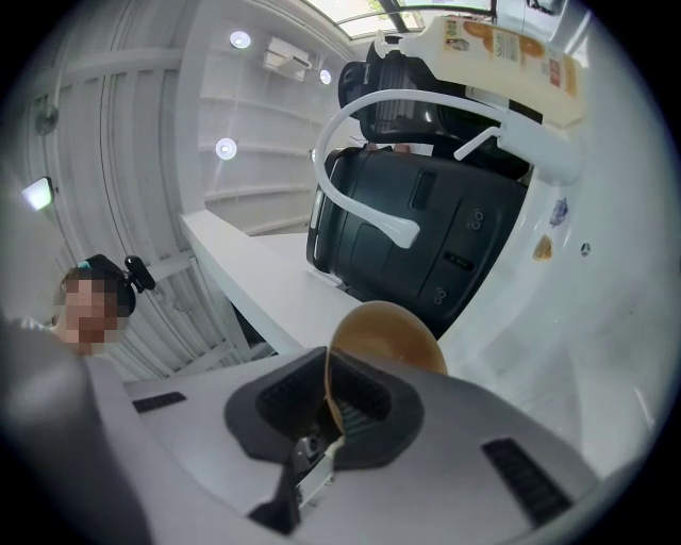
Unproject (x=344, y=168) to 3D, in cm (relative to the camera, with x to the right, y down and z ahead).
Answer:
(4.1, -35.2, 49.1)

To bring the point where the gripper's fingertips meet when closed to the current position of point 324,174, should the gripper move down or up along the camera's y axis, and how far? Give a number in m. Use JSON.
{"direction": "up", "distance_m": 0.188}

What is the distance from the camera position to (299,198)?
5.09 metres

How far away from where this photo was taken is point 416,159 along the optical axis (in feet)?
1.27

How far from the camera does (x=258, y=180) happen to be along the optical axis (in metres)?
3.75

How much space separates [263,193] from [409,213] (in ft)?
15.38

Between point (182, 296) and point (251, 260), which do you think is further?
point (182, 296)

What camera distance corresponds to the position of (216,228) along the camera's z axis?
883 mm

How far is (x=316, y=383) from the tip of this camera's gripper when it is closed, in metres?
0.03

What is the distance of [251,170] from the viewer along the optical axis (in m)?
3.49

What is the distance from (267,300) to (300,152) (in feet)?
17.98

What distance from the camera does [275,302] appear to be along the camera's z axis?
0.46m

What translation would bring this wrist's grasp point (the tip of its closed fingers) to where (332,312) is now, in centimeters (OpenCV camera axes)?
(0.8, 6.5, 35.9)

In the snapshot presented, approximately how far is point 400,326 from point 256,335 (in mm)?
3035

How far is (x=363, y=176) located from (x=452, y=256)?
1.195 feet

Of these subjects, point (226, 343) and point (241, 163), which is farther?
point (241, 163)

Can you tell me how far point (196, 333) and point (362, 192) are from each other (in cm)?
281.8

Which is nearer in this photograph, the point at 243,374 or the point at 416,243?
the point at 243,374

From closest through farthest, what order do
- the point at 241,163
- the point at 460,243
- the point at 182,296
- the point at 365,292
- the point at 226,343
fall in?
1. the point at 460,243
2. the point at 365,292
3. the point at 182,296
4. the point at 226,343
5. the point at 241,163

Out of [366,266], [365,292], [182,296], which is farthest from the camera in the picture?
[182,296]

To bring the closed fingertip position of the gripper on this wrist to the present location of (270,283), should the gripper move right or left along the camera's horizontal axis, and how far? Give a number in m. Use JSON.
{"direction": "left", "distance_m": 0.203}

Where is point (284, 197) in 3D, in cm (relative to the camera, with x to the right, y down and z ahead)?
(-148.0, -233.1, 465.1)

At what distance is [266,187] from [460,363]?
16.555 feet

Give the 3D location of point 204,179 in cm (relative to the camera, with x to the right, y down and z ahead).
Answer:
(-286.0, -209.0, 275.7)

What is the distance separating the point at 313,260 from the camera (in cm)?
62.1

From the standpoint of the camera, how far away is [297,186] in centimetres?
482.5

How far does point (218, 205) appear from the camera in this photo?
10.703ft
